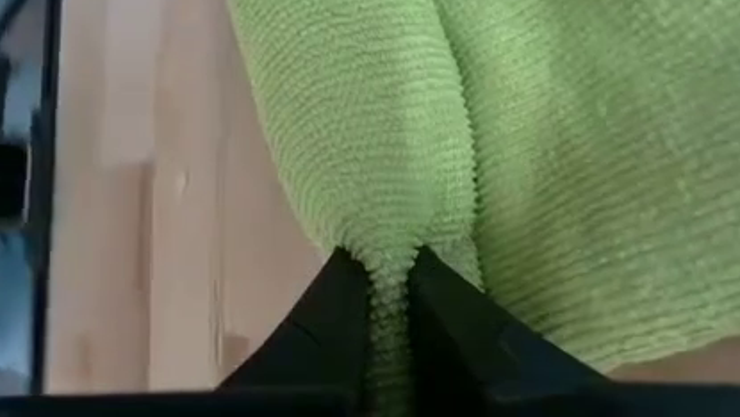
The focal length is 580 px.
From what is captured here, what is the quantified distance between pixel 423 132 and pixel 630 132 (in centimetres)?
3.3

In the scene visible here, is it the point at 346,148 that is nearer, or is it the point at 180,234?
the point at 346,148

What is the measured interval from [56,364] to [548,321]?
0.21 meters

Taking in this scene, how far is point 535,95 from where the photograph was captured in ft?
0.34

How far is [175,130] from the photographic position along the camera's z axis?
174 mm

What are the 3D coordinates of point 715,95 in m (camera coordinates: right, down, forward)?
(0.049, -0.016, 0.085)

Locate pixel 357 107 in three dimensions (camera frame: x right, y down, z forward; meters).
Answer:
(-0.002, -0.019, 0.107)

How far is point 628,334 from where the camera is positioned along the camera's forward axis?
0.09 metres

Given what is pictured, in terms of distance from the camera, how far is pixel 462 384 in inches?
2.55

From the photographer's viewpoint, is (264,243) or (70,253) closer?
(264,243)

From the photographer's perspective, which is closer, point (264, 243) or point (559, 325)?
point (559, 325)

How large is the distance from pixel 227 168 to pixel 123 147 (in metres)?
0.06

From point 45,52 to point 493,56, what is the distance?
0.22 meters

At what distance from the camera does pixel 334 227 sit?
0.343 feet

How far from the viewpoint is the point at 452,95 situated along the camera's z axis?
0.11m

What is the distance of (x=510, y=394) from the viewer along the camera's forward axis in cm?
5.9

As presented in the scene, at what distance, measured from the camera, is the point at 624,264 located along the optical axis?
3.63 inches

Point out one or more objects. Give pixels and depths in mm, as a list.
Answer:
- rolled cloth [375,234]: 101 mm
